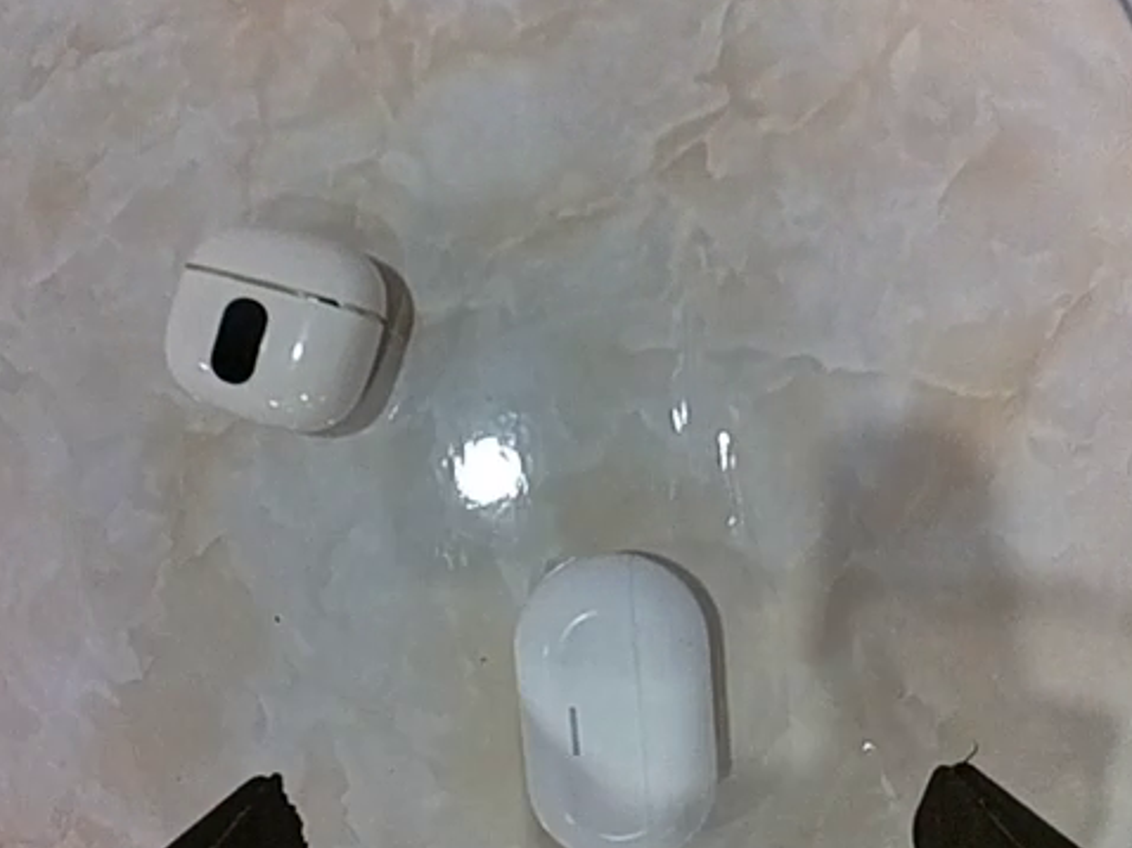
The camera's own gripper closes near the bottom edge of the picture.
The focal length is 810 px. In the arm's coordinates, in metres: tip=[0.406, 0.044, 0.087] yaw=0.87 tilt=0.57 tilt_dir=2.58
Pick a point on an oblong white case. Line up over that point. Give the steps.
Oblong white case: at (616, 711)
Where the gripper would land: (634, 720)
Gap right in the image ≈ -0.004 m
Gap up in the image ≈ 0.002 m
Image right, in the arm's axes = (cos(yaw), sin(yaw)) = (cos(0.87), sin(0.87)) = (0.645, 0.764)
Image up, in the arm's axes = (-sin(yaw), cos(yaw)) = (-0.764, 0.645)
Move = gap right × image right + gap up × image up = -0.004 × (0.645, 0.764) + 0.002 × (-0.764, 0.645) = (-0.004, -0.002) m
Target = tip + move = (0.406, 0.044) + (-0.004, -0.002) = (0.402, 0.042) m
Length of the move = √((-0.004)² + (-0.002)²) = 0.004 m
Lined up before moving (within 0.02 m)? 0.004 < 0.02, so yes
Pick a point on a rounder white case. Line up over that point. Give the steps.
Rounder white case: at (283, 328)
Where the gripper would land: (634, 720)
Gap right in the image ≈ -0.073 m
Gap up in the image ≈ 0.081 m
Image right, in the arm's axes = (cos(yaw), sin(yaw)) = (cos(0.87), sin(0.87)) = (0.645, 0.764)
Image up, in the arm's axes = (-sin(yaw), cos(yaw)) = (-0.764, 0.645)
Move = gap right × image right + gap up × image up = -0.073 × (0.645, 0.764) + 0.081 × (-0.764, 0.645) = (-0.109, -0.004) m
Target = tip + move = (0.406, 0.044) + (-0.109, -0.004) = (0.297, 0.040) m
Length of the move = √((-0.109)² + (-0.004)²) = 0.109 m
Lined up before moving (within 0.02 m)? 0.109 ≥ 0.02, so no
